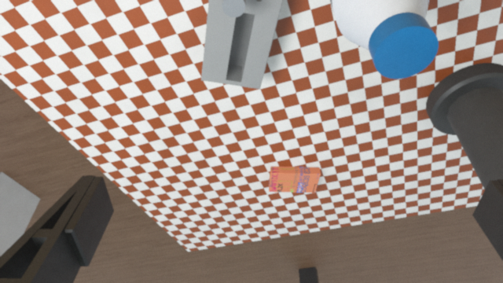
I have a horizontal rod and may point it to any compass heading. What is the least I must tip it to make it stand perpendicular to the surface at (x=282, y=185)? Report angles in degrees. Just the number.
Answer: 90
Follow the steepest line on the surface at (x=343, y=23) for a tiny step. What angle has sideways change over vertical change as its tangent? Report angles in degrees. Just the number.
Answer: 23
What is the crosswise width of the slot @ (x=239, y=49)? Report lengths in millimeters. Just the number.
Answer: 15
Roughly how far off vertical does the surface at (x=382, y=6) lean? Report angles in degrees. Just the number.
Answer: 23
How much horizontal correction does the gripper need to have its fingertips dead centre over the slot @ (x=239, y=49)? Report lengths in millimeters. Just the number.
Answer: 93
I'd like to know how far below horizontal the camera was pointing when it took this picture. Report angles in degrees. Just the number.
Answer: 42
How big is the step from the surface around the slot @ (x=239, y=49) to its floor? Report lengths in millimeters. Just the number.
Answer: 26
